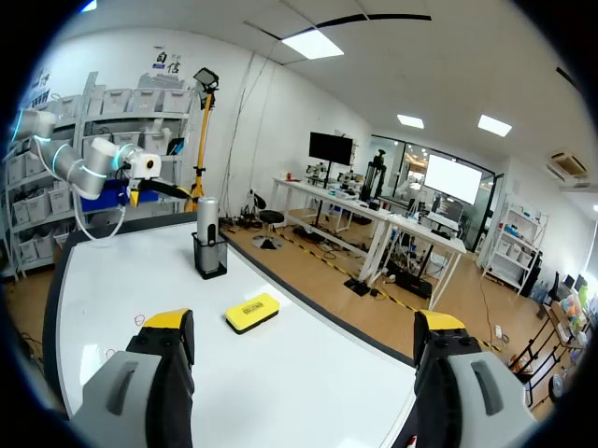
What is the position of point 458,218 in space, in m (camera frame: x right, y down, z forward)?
(1.602, -0.100, 1.585)

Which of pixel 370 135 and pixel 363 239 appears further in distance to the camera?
pixel 370 135

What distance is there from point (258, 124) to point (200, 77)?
1.509 metres

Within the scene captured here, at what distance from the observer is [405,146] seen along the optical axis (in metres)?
4.826

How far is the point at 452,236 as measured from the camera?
4.990 ft

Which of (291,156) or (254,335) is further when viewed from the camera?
(291,156)

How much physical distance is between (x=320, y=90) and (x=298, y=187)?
2511 mm

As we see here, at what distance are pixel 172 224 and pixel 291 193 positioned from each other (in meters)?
2.288

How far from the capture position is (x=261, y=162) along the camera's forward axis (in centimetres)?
292.6

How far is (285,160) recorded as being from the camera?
326.5 cm

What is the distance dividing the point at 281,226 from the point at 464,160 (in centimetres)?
516.1

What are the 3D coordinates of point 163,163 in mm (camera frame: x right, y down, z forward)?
(-1579, -731, 1727)

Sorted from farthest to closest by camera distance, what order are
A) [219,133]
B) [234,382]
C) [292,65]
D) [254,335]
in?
1. [292,65]
2. [219,133]
3. [254,335]
4. [234,382]

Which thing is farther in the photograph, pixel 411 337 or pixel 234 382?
pixel 411 337

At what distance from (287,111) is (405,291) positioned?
3.187m

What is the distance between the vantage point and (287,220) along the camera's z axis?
321.0 centimetres

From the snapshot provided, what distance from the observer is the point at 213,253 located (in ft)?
1.406

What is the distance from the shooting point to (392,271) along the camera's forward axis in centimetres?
221.0

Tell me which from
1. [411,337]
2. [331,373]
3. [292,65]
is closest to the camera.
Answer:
[331,373]

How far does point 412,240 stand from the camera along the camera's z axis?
2.642 meters

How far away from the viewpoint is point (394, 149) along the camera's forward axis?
503.4cm

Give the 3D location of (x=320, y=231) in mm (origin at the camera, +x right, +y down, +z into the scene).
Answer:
(215, 46, 2643)

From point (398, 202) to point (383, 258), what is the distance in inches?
51.71
